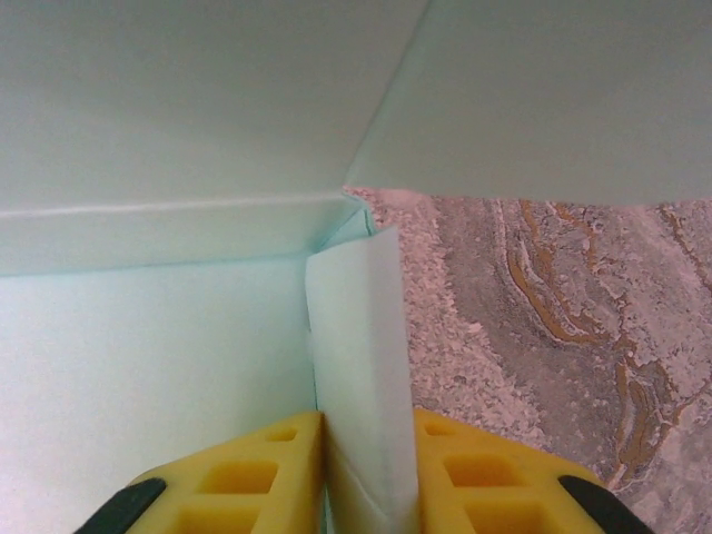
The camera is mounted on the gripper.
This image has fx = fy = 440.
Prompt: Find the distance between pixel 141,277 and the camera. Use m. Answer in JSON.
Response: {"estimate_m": 0.102}

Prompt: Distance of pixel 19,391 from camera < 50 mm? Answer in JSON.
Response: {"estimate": false}

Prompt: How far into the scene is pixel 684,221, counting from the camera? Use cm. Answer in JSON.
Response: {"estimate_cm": 12.5}

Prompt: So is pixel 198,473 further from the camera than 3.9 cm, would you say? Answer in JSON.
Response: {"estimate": true}

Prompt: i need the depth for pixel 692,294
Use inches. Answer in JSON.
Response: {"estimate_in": 4.9}

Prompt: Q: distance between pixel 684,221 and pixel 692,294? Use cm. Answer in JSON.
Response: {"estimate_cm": 2.1}

